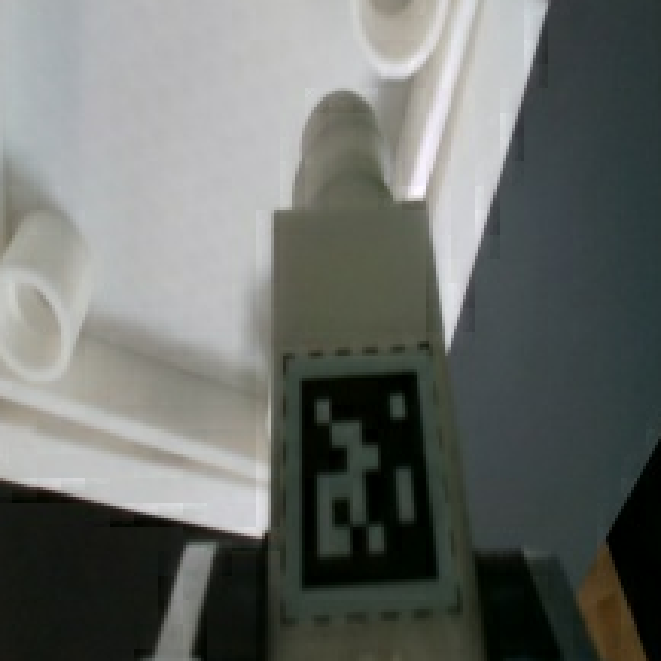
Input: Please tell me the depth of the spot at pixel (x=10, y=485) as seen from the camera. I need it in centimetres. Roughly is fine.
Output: 26 cm
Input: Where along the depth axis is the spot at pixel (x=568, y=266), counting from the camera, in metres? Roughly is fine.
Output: 0.23 m
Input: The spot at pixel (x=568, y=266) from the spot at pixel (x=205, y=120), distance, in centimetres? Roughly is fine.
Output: 17 cm
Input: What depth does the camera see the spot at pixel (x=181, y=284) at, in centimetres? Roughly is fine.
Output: 22 cm
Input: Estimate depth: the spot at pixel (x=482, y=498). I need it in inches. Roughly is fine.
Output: 11 in
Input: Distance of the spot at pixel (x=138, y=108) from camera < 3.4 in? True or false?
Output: false
